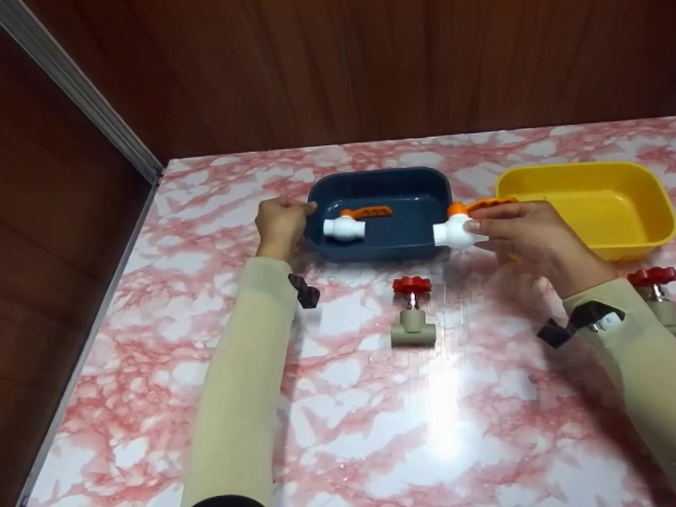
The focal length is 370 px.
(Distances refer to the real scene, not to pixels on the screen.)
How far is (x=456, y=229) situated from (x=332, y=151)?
404mm

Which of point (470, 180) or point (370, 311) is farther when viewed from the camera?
point (470, 180)

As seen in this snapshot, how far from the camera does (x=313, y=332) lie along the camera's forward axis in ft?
1.94

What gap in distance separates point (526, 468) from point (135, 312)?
65.7 cm

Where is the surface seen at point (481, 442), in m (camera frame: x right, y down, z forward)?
(0.185, 0.243, 0.462)

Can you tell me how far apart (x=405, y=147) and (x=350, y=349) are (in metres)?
0.43

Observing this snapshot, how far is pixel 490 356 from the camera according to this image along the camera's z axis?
513mm

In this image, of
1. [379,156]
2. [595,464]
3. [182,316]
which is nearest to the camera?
[595,464]

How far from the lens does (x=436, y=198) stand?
655 millimetres

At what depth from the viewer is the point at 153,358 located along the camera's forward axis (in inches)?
24.73

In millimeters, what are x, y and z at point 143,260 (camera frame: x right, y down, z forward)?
(-371, 14, 743)

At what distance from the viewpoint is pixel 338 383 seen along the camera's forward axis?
21.30 inches

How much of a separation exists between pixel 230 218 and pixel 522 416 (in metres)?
0.61

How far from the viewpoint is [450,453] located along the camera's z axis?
1.522ft

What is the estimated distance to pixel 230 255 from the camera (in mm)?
708

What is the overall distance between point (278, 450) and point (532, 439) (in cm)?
33.6

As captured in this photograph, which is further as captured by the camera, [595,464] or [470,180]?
[470,180]

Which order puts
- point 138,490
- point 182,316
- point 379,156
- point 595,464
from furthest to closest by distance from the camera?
point 379,156 > point 182,316 > point 138,490 > point 595,464

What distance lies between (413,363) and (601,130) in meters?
0.59

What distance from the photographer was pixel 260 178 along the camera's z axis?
0.80m

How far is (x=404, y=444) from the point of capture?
0.48 m

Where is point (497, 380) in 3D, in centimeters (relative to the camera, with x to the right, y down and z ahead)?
(22.0, 17.5, 49.5)

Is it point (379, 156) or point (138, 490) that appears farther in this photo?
point (379, 156)
